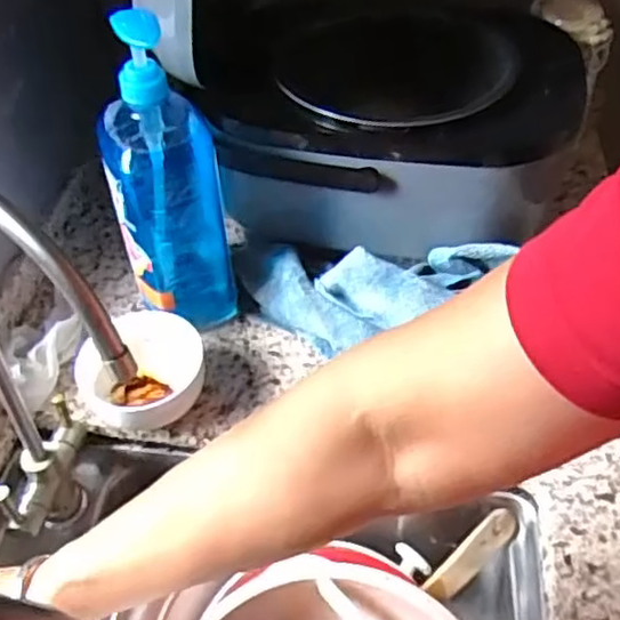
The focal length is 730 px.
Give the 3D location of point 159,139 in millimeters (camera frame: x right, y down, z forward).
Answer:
(-114, -129, 543)

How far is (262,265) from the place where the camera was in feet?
2.249

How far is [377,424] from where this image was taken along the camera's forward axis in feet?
1.065

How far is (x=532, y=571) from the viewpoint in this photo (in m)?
0.566

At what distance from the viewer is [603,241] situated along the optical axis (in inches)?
10.12

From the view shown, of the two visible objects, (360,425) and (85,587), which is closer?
(360,425)

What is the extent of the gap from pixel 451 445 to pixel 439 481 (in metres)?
0.023

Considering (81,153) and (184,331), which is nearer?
(184,331)

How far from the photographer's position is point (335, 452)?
335 mm

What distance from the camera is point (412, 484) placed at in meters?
0.332

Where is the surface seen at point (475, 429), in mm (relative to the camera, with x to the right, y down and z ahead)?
(66, 47, 300)

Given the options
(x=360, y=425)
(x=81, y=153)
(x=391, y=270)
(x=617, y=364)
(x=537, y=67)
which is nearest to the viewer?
(x=617, y=364)

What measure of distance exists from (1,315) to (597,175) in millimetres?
652

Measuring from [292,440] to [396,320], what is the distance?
283 millimetres

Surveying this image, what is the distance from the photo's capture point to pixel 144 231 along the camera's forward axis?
590 mm

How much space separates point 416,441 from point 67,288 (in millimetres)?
166

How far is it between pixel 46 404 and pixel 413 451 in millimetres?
416

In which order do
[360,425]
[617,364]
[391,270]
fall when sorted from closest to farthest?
[617,364]
[360,425]
[391,270]

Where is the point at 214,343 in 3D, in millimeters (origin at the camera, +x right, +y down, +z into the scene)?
(-89, 30, 678)

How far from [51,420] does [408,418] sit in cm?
41.8

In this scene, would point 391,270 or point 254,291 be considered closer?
point 391,270

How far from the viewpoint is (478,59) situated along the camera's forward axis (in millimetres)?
755

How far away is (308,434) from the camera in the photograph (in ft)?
1.111
